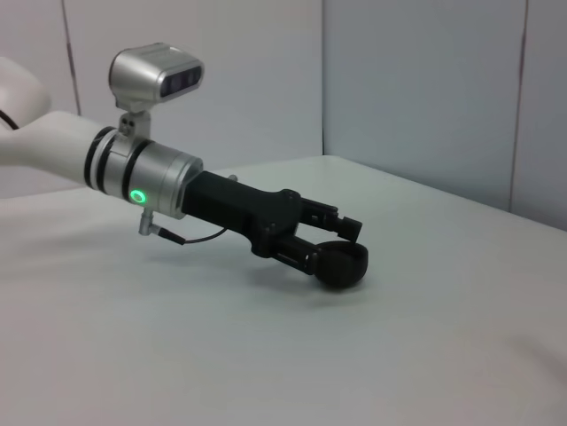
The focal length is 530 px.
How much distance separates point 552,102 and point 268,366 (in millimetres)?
446

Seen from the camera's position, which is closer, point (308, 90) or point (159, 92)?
point (159, 92)

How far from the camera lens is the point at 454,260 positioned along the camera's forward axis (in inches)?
19.88

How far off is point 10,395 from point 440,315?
299mm

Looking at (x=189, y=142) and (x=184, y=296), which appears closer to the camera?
(x=184, y=296)

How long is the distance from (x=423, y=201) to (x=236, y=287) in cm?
31.7

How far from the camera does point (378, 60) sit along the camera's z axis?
0.812m

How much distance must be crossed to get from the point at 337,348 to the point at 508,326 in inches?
5.02

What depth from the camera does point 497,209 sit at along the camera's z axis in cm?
68.4

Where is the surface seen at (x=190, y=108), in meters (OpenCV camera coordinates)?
(-0.153, -0.164, 0.838)

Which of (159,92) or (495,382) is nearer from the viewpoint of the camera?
(495,382)

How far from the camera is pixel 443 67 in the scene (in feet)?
2.335

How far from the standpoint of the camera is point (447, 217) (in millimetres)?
621

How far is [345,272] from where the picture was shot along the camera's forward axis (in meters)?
0.438

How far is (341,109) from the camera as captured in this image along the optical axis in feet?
2.995

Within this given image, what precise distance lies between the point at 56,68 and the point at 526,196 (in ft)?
2.082

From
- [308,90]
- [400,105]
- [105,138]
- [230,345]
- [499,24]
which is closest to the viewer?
[230,345]

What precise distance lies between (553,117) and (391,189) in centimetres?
22.1

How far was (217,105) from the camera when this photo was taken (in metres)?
0.855

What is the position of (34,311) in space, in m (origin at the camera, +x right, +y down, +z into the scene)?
(-0.206, 0.078, 0.436)

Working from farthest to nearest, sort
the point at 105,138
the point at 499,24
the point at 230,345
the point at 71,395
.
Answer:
the point at 499,24 > the point at 105,138 > the point at 230,345 > the point at 71,395

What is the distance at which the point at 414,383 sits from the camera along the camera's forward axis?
33.2cm

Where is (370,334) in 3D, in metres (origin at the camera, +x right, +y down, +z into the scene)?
(0.059, 0.086, 0.388)
